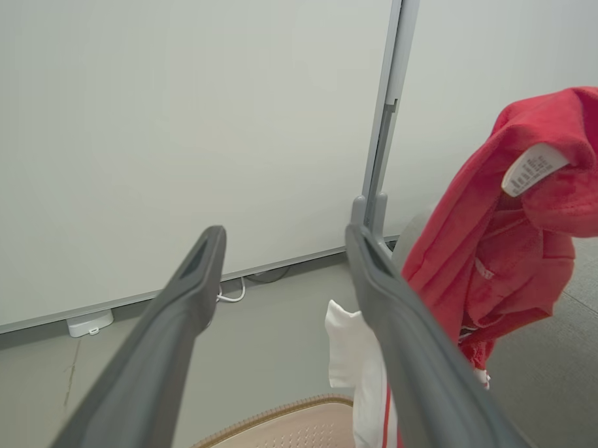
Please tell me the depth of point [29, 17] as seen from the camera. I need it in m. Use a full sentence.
Looking through the camera, point [29, 17] is about 0.441 metres away.

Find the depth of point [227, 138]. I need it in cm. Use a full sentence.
Seen from the camera, point [227, 138] lies at a depth of 66.2 centimetres.

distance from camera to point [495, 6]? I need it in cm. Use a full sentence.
In this image, the depth of point [495, 6] is roughly 78.2 centimetres.

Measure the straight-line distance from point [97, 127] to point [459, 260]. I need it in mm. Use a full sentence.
Taking depth into account, point [97, 127] and point [459, 260] are 611 millimetres apart.

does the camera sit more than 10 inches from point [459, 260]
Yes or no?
No

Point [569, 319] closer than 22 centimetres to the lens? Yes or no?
No

